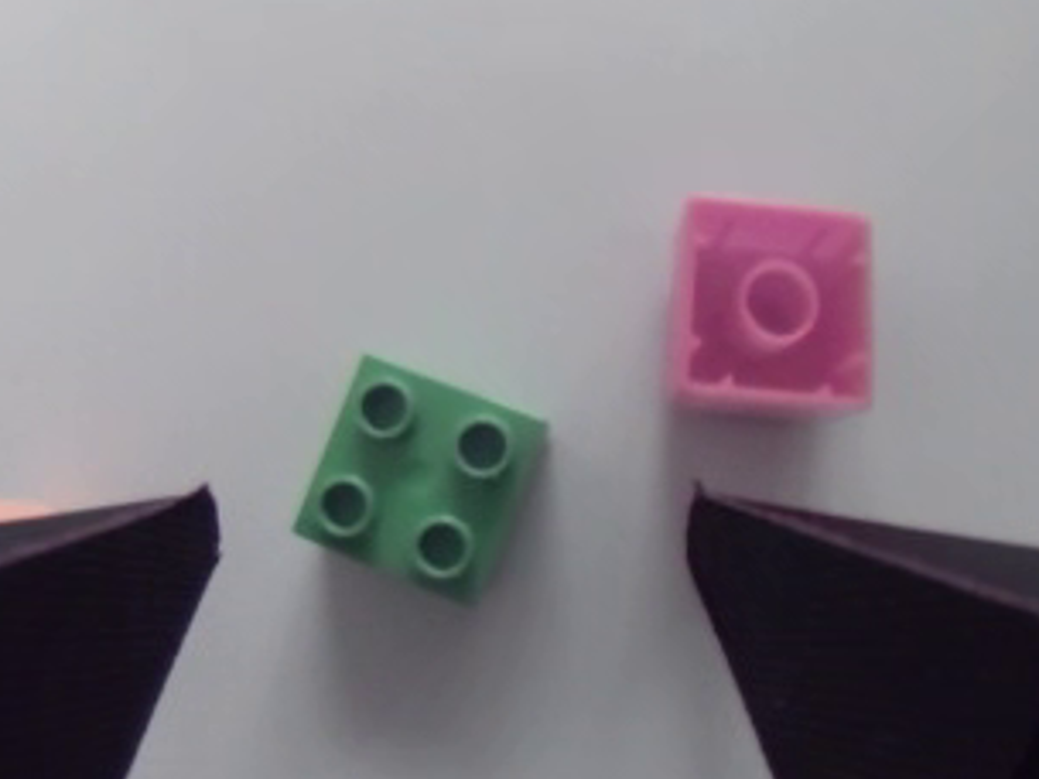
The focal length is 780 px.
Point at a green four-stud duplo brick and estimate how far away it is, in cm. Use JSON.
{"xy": [422, 476], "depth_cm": 11.6}
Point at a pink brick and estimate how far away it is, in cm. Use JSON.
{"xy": [774, 305], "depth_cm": 11.6}
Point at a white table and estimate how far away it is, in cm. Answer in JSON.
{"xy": [418, 29], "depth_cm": 15.9}
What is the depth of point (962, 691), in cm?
4.5
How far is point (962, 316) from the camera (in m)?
0.13
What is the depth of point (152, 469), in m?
0.14
